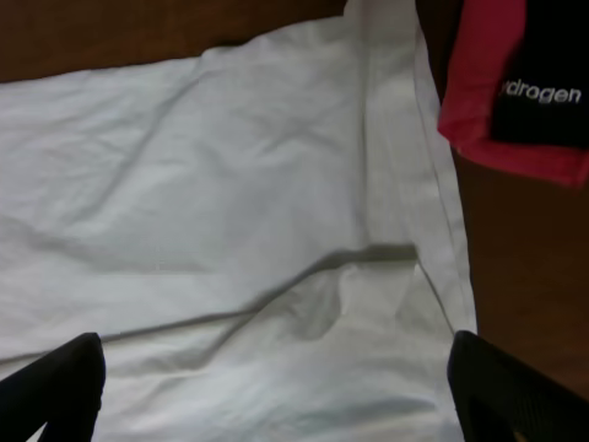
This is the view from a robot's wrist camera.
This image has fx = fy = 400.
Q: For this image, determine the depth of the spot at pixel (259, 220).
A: about 28.3 cm
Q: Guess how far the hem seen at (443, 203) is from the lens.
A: about 27.0 cm
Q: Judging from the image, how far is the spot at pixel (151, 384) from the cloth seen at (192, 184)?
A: about 15.8 cm
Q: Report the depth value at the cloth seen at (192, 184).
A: about 28.6 cm
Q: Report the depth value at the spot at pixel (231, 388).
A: about 29.7 cm
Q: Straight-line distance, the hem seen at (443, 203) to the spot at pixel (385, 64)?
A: about 10.0 cm
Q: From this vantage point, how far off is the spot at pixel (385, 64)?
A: about 26.6 cm
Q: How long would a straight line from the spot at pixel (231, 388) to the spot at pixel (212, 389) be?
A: about 1.5 cm
